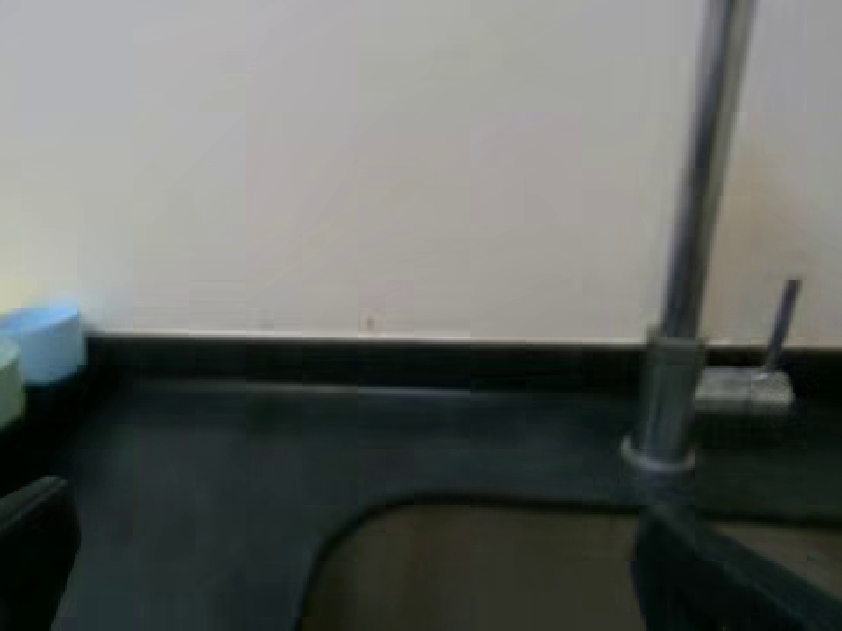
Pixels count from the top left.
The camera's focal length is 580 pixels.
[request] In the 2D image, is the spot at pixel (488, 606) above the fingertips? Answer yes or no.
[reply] No.
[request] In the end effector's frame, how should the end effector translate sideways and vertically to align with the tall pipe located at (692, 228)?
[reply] 20.7 centimeters right; 4.3 centimeters down.
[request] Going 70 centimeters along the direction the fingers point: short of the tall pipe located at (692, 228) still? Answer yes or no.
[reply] No.
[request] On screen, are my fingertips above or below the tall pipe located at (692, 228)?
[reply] Below.
